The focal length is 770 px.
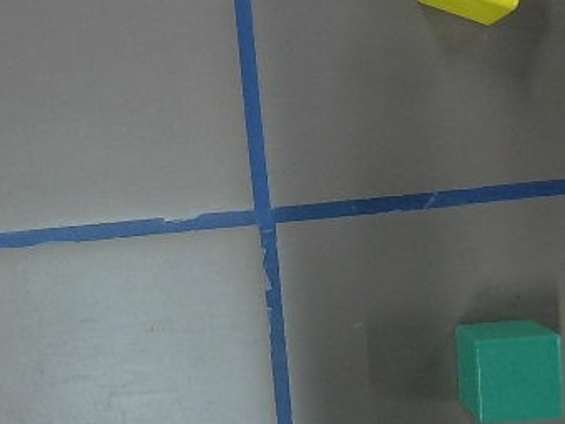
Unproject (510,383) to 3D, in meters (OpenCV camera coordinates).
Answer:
(0.130, 0.098, 0.437)

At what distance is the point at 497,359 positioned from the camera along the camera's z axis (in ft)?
1.43

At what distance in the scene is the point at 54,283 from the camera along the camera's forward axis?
478mm

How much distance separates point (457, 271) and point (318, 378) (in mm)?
110

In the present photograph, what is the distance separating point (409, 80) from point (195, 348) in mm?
212

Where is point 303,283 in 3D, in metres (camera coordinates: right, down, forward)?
(0.013, 0.045, 0.481)

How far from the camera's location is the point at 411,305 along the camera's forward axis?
48.4 cm

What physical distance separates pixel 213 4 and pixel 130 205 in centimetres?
13.1

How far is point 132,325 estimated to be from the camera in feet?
1.58

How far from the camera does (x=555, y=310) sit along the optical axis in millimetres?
486

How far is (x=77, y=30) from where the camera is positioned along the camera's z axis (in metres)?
0.47

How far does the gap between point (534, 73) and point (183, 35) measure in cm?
21.3

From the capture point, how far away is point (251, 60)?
0.47 m

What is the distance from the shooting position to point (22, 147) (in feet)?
1.56

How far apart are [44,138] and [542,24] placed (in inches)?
12.20

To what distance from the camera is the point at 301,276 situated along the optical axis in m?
0.48

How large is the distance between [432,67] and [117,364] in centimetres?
26.9

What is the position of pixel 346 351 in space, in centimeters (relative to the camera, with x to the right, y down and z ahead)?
(4.1, 8.8, 48.4)
